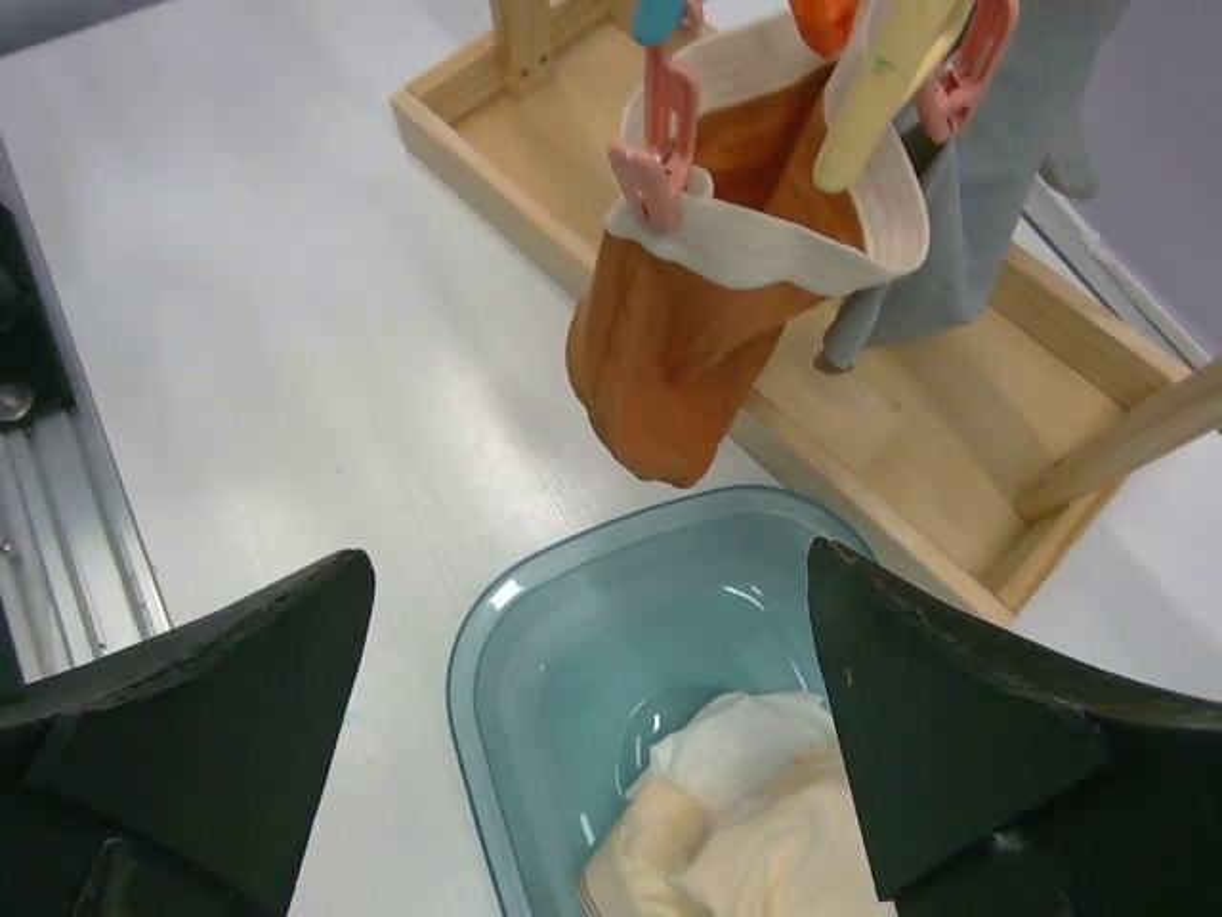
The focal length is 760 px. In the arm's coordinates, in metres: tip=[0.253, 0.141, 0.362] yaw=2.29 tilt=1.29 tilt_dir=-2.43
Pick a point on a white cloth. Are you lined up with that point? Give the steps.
White cloth: pixel (736, 826)
Where the gripper would land, going straight down: (590, 721)
Error right in the picture ≈ 0.071 m
Error up in the picture ≈ -0.057 m
Picture right, in the arm's axes = (cos(yaw), sin(yaw)) = (cos(2.29), sin(2.29)) = (-0.659, 0.752)
Picture up, in the arm's axes = (-sin(yaw), cos(yaw)) = (-0.752, -0.659)
Move = error right × picture right + error up × picture up = 0.071 × (-0.659, 0.752) + (-0.057) × (-0.752, -0.659) = (-0.004, 0.091) m
New position = tip + move = (0.253, 0.141) + (-0.004, 0.091) = (0.249, 0.232) m
Distance to move = √((-0.004)² + 0.091²) = 0.091 m
Lined up (within 0.02 m)? 0.091 ≥ 0.02, so no
